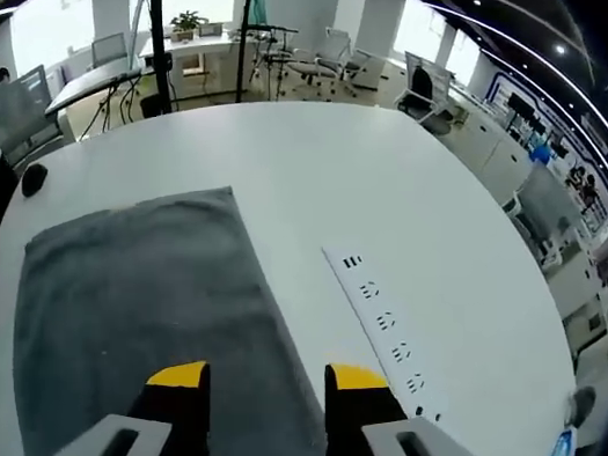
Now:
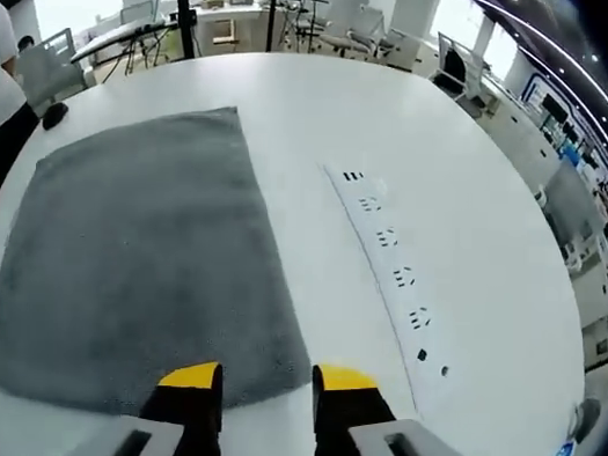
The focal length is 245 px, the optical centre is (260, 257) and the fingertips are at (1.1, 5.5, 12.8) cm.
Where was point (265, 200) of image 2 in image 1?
[276, 300]
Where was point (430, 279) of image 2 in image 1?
[422, 347]
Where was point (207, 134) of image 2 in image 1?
[207, 224]
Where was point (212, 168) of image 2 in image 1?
[217, 266]
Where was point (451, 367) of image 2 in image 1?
[443, 414]
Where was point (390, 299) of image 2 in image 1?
[390, 372]
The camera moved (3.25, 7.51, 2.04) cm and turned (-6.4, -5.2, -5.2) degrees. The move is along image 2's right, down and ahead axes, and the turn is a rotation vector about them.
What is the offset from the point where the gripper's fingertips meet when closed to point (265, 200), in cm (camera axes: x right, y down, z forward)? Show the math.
In image 1: (276, 300)
Lens distortion: small
Without the rotation = (276, 300) rotated by (6.4, 5.2, 5.2) degrees = (295, 275)
Parallax in y = 275 - 200 = 75 px
Pixels from centre = 275 - 257 = 18 px
Depth = (focal length * move down - pixels from centre * move ahead) / parallax = (245 * 7.51 - 18 * 2.04) / 75 = (1839.95 - 36.72) / 75 = 1803.23 / 75 = 24.0 cm
Right of the camera ≈ 0.6 cm
Down from the camera ≈ -5.7 cm
From the fingertips = (right, down, depth) - fingertips = (0.6, -5.7, 24.0) - (1.1, 5.5, 12.8) = (-0.5, -11.2, 11.2) cm
Is that point where the fingertips would close? no
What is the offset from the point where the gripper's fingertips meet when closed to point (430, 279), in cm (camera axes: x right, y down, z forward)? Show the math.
In image 1: (422, 347)
Lens distortion: too large to triangulate
Depth ≈ 19.7 cm
Right of the camera ≈ 16.6 cm
Down from the camera ≈ 2.2 cm
From the fingertips = (right, down, depth) - fingertips = (16.6, 2.2, 19.7) - (1.1, 5.5, 12.8) = (15.5, -3.3, 6.9) cm
Is that point where the fingertips would close? no
